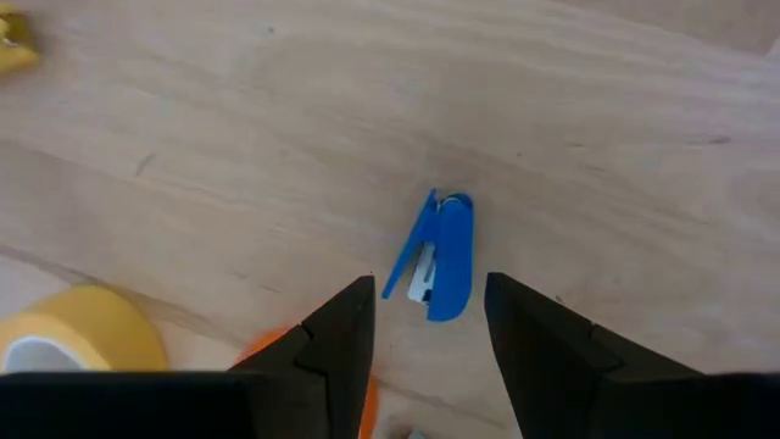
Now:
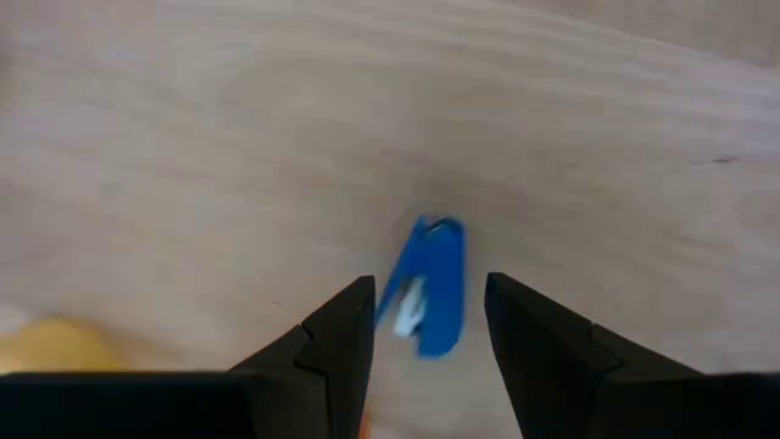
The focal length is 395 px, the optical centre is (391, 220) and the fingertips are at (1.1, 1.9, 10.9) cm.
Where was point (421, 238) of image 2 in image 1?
[433, 210]
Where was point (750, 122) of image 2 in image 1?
[748, 106]
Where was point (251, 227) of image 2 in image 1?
[274, 201]
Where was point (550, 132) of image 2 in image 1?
[556, 114]
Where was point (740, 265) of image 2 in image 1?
[736, 241]
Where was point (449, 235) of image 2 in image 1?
[460, 209]
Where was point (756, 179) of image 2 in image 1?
[752, 160]
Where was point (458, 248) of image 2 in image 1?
[468, 221]
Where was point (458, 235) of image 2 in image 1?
[469, 210]
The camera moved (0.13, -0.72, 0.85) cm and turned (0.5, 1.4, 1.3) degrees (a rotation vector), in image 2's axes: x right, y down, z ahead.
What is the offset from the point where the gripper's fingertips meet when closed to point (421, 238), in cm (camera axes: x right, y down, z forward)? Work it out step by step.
Match in image 1: (433, 210)
Lens distortion: small
Without the rotation = (433, 210) rotated by (-0.5, -1.4, -1.3) degrees = (423, 213)
Parallax in y = 213 - 238 = -25 px
Pixels from centre = 213 - 220 = -7 px
Depth = (focal length · move down - pixels from centre · move ahead) / parallax = (395 · (-0.72) - (-7) · 0.85) / (-25) = (-284.4 - (-5.95)) / (-25) = -278.45 / (-25) = 11.1 cm
Right of the camera = (x - centre x) · depth / focal length = (421 - 391) · 11.1 / 395 = 0.8 cm
Down from the camera = (y - centre y) · depth / focal length = (238 - 220) · 11.1 / 395 = 0.5 cm
Offset = (right, down, depth) - fingertips = (0.8, 0.5, 11.1) - (1.1, 1.9, 10.9) = (-0.3, -1.4, 0.2) cm
Is that point where the fingertips would close? maybe
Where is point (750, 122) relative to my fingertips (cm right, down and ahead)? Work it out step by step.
Match in image 1: (748, 106)
Lens distortion: small
Without the rotation = (748, 106) rotated by (-0.5, -1.4, -1.3) degrees = (727, 104)
Parallax in x = 727 - 750 = -23 px
Pixels from centre = 727 - 391 = 336 px
Depth = (focal length · move right - pixels from centre · move ahead) / parallax = (395 · 0.13 - 336 · 0.85) / (-23) = (51.35 - 285.6) / (-23) = -234.25 / (-23) = 10.2 cm
Right of the camera = (x - centre x) · depth / focal length = (750 - 391) · 10.2 / 395 = 9.3 cm
Down from the camera = (y - centre y) · depth / focal length = (122 - 220) · 10.2 / 395 = -2.5 cm
Offset = (right, down, depth) - fingertips = (9.3, -2.5, 10.2) - (1.1, 1.9, 10.9) = (8.2, -4.4, -0.7) cm
Is that point where the fingertips would close? no
